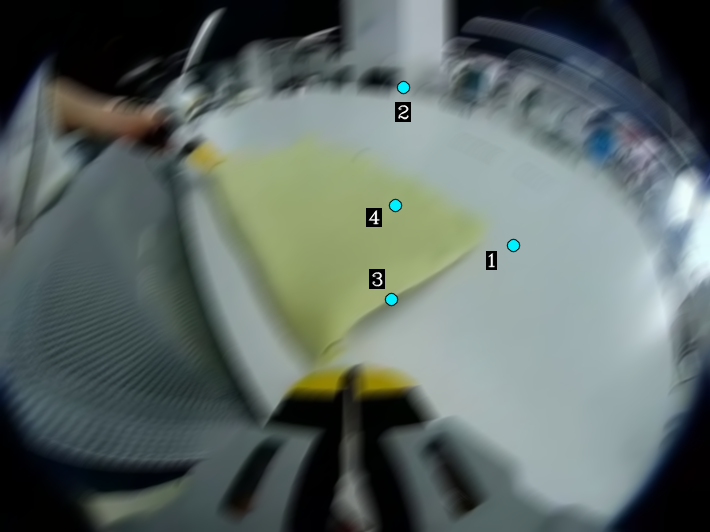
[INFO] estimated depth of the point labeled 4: 10.0 inches.
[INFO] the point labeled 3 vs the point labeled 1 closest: The point labeled 3.
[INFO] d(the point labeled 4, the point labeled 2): 117.1 inches.
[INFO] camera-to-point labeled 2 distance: 87.3 inches.
